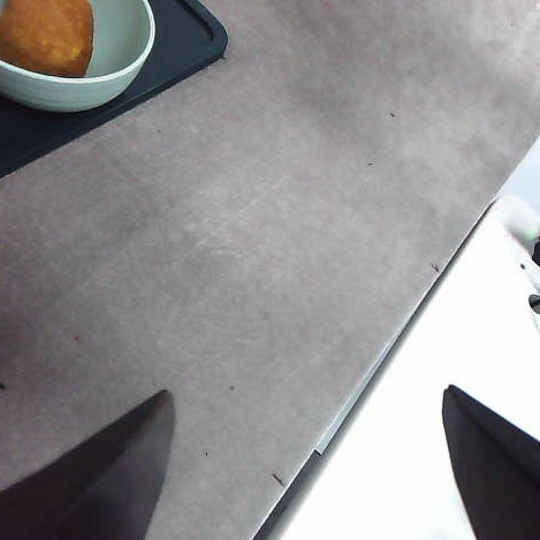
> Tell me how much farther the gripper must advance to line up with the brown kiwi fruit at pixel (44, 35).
23.6 centimeters
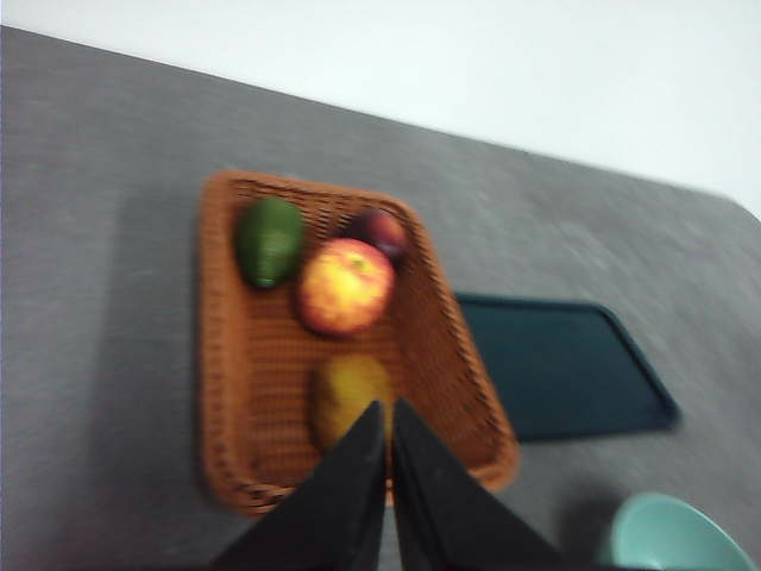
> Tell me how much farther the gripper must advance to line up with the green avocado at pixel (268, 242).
29.1 centimeters
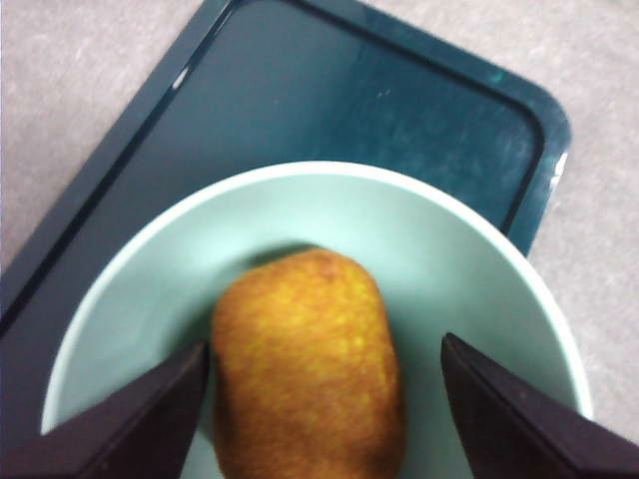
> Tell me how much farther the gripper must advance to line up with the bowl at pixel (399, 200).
1.7 centimeters
